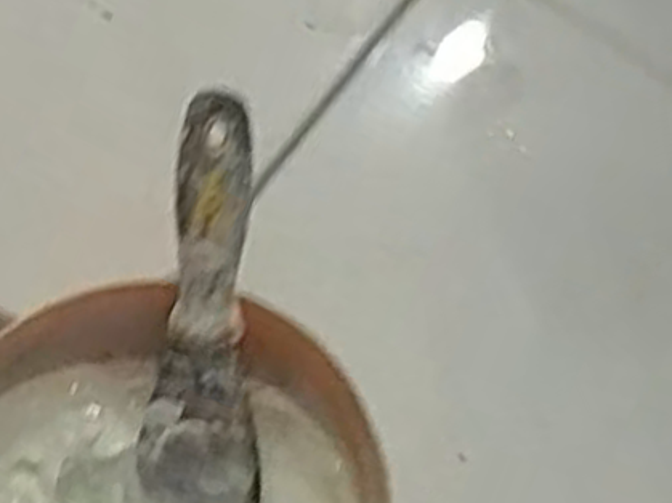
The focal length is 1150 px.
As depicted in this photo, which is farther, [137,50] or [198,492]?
[137,50]

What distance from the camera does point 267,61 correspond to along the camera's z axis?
0.602m

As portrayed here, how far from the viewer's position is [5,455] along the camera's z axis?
508mm

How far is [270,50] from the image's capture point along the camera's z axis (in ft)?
1.979

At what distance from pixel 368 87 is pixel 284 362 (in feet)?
0.521

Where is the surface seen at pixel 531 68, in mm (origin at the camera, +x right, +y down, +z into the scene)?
(98, -92, 603)

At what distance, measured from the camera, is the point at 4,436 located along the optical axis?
51.0 centimetres

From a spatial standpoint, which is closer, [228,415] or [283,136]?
[228,415]

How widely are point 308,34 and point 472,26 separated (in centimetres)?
8.3

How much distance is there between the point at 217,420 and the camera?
51.0 cm

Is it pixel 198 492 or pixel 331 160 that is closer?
pixel 198 492

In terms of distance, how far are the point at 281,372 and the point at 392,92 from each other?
162 millimetres

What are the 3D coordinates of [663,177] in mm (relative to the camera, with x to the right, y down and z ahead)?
(162, -36, 592)

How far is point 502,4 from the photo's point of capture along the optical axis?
60.7cm

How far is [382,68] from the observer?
0.597 metres

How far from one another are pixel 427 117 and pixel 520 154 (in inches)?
1.96

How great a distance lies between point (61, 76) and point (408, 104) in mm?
178

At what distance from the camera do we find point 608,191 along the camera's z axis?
0.589 meters

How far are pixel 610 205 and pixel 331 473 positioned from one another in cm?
19.4

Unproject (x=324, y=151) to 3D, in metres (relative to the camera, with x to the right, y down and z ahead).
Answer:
(-0.006, -0.049, 0.581)

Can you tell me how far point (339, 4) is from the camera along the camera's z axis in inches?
23.99
